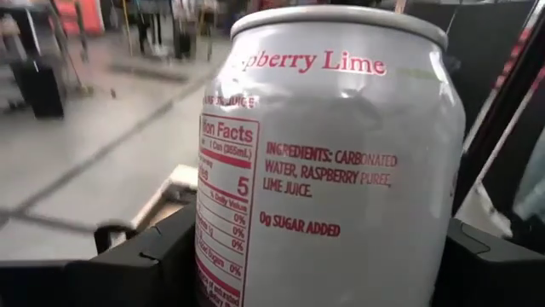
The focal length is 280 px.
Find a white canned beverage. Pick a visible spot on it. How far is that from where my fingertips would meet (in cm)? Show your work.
Where the fingertips would meet: pixel (299, 204), depth ≈ 11.0 cm
White canned beverage: pixel (334, 118), depth ≈ 5.6 cm
Forward = object depth − fingertip depth = 5.6 − 11.0 = -5.4 cm
Right of the fingertips ≈ 0.2 cm
Down from the fingertips ≈ -2.7 cm
Total distance = √(forward² + right² + down²) = √((-5.4)² + 0.2² + (-2.7)²) = 6.0 cm
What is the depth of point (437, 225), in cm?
6.4
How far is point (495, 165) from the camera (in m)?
2.68
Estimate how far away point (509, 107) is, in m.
0.55
